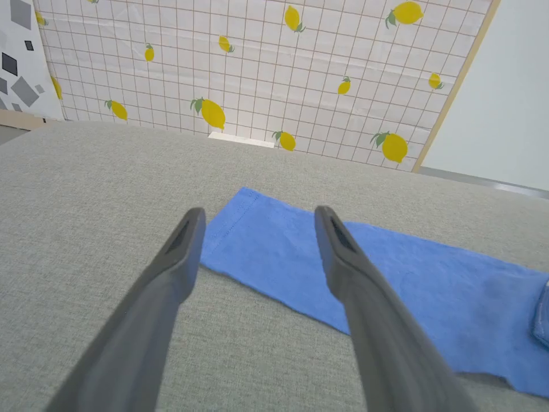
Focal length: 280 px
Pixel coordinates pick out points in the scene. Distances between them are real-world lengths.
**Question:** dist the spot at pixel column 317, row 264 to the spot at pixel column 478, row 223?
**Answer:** 8.6 inches

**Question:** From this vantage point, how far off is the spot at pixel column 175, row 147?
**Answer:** 14.9 inches

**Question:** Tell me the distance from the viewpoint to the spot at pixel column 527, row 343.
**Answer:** 8.3 inches

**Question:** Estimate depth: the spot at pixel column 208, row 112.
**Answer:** 35.2 inches

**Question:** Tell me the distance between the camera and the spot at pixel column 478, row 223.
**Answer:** 13.1 inches

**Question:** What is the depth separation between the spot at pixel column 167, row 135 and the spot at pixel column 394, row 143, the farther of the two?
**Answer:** 19.2 inches

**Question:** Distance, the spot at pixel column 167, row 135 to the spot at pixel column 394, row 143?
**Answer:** 28.7 inches

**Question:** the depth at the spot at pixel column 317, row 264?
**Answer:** 9.4 inches

